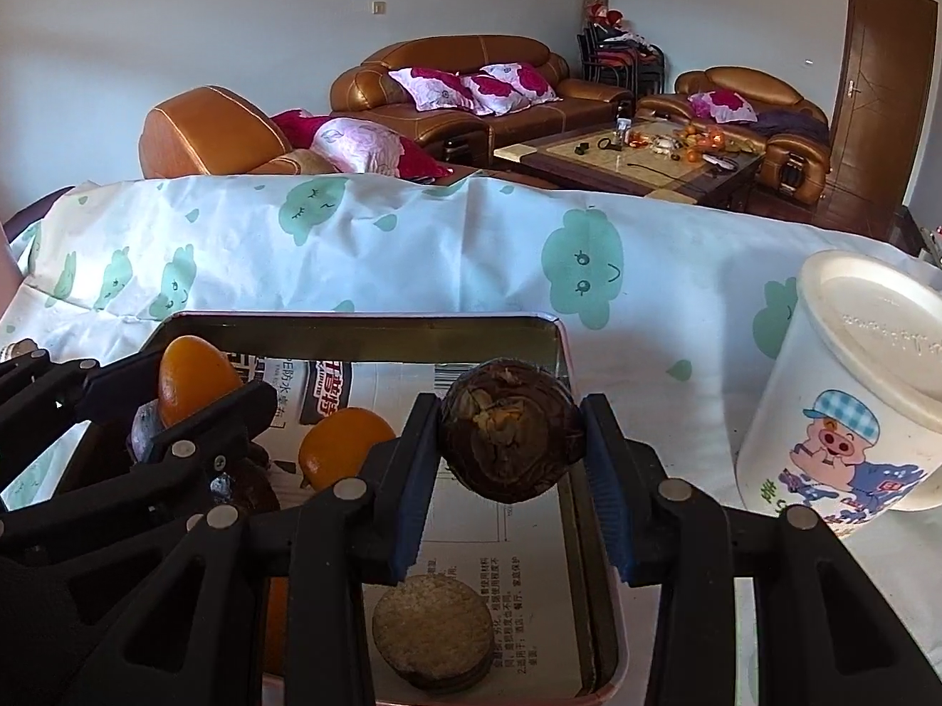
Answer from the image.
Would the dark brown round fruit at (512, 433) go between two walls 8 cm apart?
yes

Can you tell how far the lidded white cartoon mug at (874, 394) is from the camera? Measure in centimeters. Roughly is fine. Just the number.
9

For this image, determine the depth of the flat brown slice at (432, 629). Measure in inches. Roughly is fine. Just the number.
4

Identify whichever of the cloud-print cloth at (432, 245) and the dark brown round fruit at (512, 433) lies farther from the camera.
cloud-print cloth

